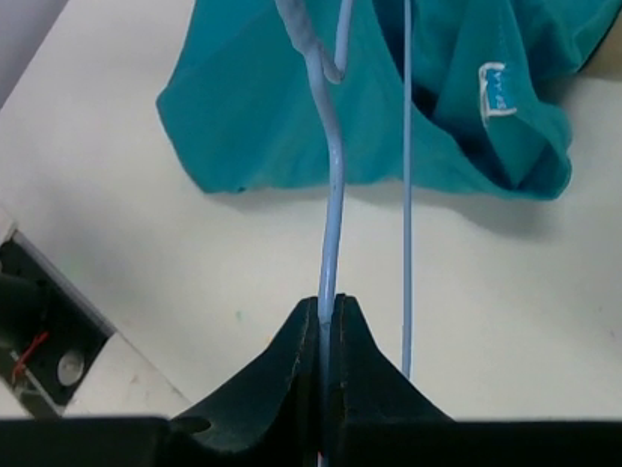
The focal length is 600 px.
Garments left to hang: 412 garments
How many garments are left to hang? There are 412 garments left to hang.
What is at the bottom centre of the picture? It is the robot's dark gripper, with its fingers closed on a pale blue rod.
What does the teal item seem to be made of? It seems to be made of soft fabric.
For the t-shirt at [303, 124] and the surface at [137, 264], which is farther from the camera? The surface at [137, 264]
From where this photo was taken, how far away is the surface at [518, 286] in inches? 13.8 in
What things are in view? A teal cloth item with a small tag, a pale blue hanger-like object, dark gripper fingers and a white surface are in view, with some dark hardware at the left edge.
